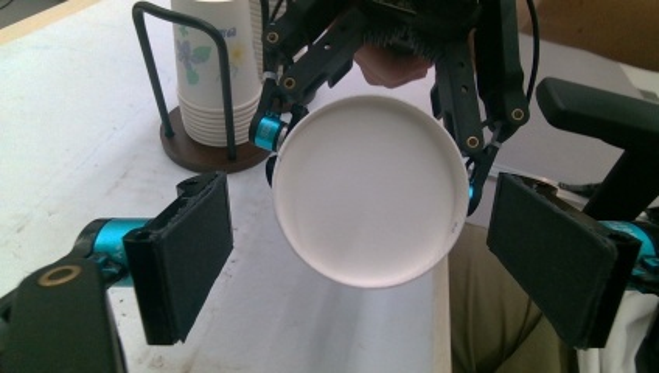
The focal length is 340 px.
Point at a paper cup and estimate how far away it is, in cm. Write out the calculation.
Pixel: (372, 187)
Edge pixels: (274, 191), (467, 191)
Size in the image = 467 − 274 = 193 px
Physical size ≈ 5.9 cm
Depth = focal length × physical size ÷ size in the image = 340 × 5.9 ÷ 193 = 10.4 cm
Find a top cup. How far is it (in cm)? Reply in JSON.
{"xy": [207, 94], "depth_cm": 26.2}
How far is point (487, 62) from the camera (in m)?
0.153
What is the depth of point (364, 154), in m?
0.102
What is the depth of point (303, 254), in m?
0.105
